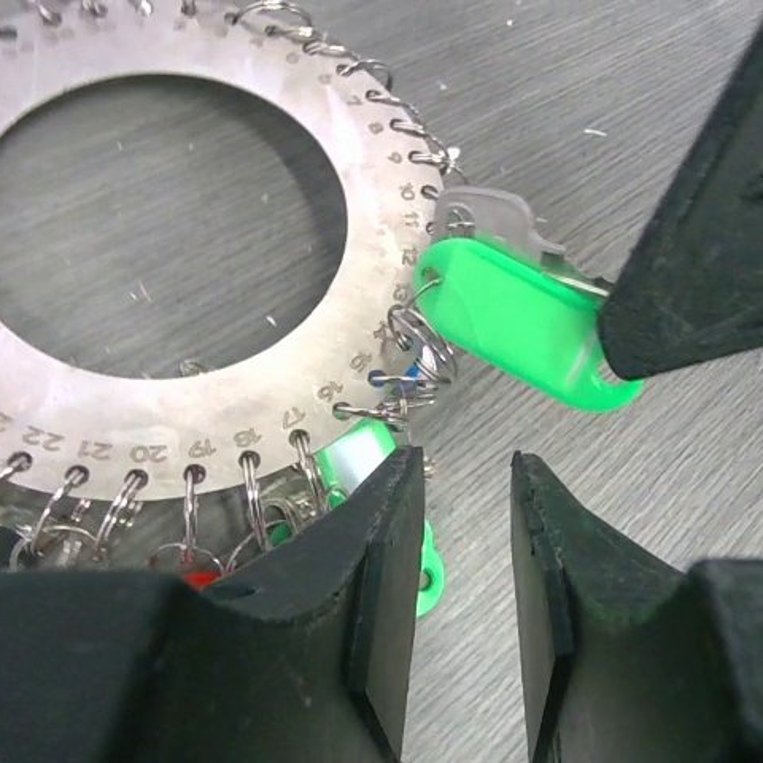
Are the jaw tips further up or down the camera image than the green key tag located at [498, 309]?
down
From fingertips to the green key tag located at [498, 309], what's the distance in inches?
1.5 in
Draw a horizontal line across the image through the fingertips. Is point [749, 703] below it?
yes
